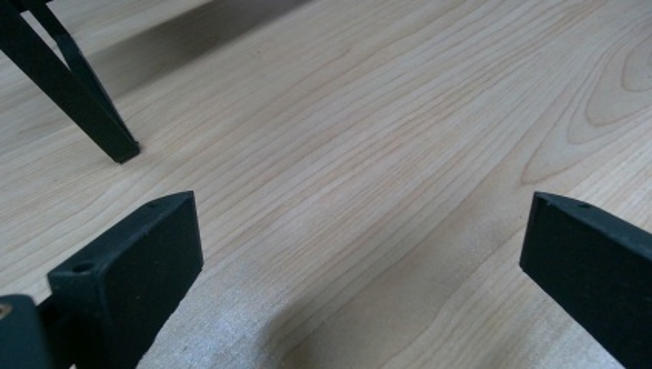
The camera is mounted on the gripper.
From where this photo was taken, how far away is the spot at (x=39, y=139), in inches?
11.0
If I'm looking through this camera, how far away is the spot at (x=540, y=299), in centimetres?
15.2
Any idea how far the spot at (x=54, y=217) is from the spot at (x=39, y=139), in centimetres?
10.1
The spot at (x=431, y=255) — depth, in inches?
6.8
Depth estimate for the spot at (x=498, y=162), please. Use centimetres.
20.0
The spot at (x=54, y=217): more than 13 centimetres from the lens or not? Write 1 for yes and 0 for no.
1
